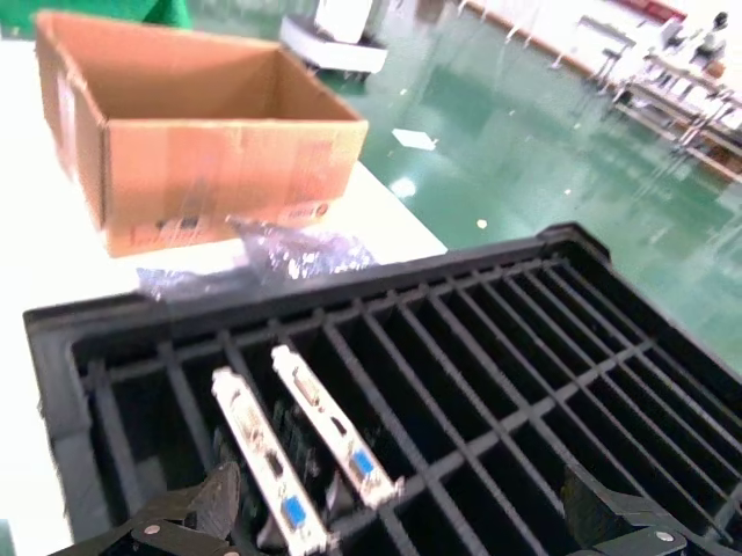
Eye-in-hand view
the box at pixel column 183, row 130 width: 36.1 centimeters
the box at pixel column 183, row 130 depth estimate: 43.0 centimeters
